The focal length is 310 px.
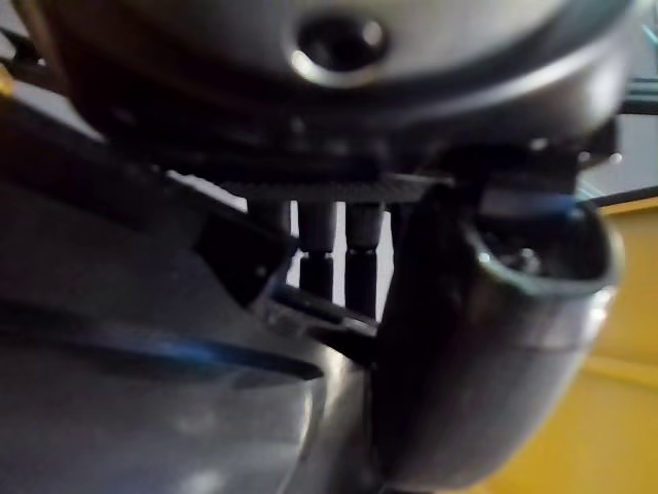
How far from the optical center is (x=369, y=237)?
131mm

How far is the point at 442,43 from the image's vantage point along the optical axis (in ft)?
0.13

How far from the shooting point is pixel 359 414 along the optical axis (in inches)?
3.13

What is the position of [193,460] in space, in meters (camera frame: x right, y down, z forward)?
(-0.032, 0.042, 0.065)

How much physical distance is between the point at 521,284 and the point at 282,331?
4.8 centimetres

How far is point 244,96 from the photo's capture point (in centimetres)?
4.2

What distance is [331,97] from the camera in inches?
1.65

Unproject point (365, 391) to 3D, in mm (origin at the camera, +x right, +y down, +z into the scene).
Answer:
(6, 32, 77)

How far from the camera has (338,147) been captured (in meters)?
0.05

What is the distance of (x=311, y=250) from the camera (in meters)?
0.13

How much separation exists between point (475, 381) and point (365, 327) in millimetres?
37

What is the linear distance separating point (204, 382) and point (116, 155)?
0.144 feet

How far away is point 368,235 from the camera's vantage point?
5.10 inches

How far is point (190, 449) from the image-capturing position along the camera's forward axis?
0.211 feet

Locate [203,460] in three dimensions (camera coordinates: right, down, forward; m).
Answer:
(-0.030, 0.043, 0.067)

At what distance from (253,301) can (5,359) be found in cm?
3.7

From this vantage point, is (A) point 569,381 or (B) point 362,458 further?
(B) point 362,458

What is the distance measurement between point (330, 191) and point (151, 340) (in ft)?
0.14

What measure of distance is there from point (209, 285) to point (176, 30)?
0.128ft

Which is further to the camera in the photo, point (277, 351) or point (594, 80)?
point (277, 351)

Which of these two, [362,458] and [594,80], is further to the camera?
[362,458]
